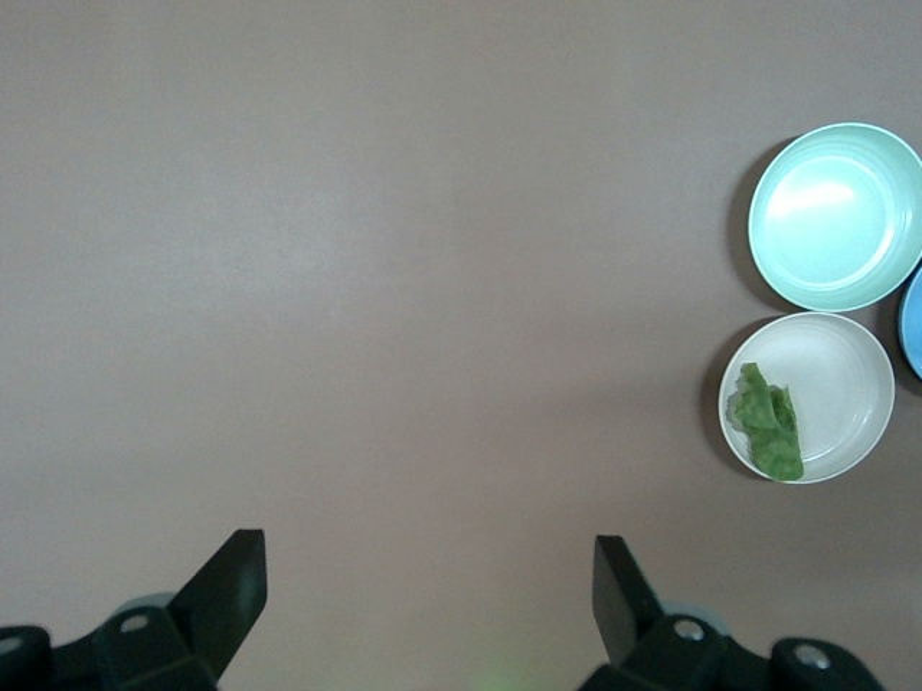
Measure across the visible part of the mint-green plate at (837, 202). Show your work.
Actual size ≈ 19.7 cm
Opposite edges: (835, 124), (835, 311)
Size in the image = 311 − 124 = 187 px
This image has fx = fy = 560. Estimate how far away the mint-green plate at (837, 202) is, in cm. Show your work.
Distance = focal length × actual size / size in the image = 560 × 19.7 / 187 = 59.0 cm
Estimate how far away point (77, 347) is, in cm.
63.0
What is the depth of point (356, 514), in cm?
66.2
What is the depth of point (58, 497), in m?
0.655
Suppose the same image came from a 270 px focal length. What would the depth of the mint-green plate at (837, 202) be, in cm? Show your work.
Distance = focal length × actual size / size in the image = 270 × 19.7 / 187 = 28.4 cm
